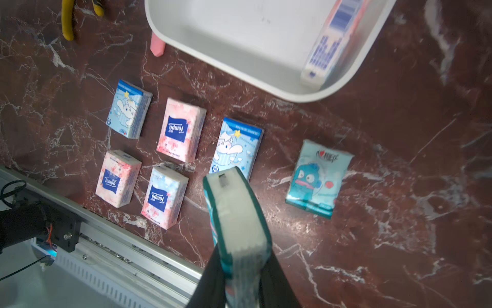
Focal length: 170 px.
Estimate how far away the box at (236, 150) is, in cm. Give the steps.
Physical span ≈ 5.3 cm
Opposite edges: (217, 144), (255, 156)
Apparent span = √((255 − 217)² + (156 − 144)²) = 40 px
Distance = focal length × physical span / apparent span = 170 × 5.3 / 40 = 22.5 cm
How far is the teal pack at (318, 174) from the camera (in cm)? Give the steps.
Physical span ≈ 7.1 cm
Opposite edges: (306, 210), (328, 148)
Apparent span = √((328 − 306)² + (210 − 148)²) = 66 px
Distance = focal length × physical span / apparent span = 170 × 7.1 / 66 = 18.3 cm
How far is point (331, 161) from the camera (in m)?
0.19
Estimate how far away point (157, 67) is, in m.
0.28
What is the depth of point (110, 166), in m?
0.28
